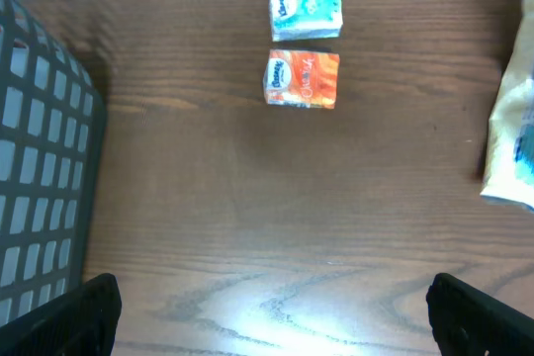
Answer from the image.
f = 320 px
Work out how far the small orange packet @ 302,70 is from the camera's viewpoint. [inches] Digits only.
12.9
Work out how far the small teal-green packet @ 304,19 is from the camera's viewpoint. [inches] Digits only.
13.1
Is the pointing axis of your fingers within 2 in of the small teal-green packet @ 304,19? Write 1 for yes and 0 for no.
0
Tell me whether the small orange packet @ 302,70 sits left of the fingers. Write 1 for yes and 0 for no.
0
